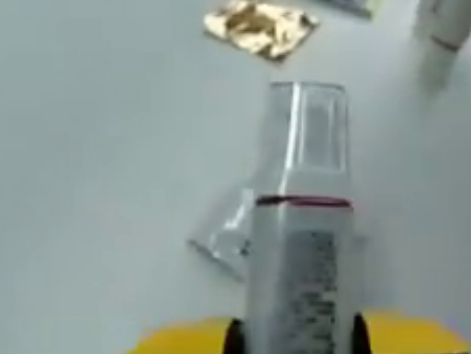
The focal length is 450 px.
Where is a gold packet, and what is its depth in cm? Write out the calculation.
Position in the image: (266, 30)
Edges: (212, 11), (302, 40)
Size in pixels = √((302 − 212)² + (40 − 11)²) = 95 px
Real size ≈ 6.8 cm
Depth = focal length × real size / size in pixels = 450 × 6.8 / 95 = 32.2 cm
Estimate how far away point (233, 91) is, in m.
0.26
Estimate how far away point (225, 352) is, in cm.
9.2
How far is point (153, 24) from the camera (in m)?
0.29
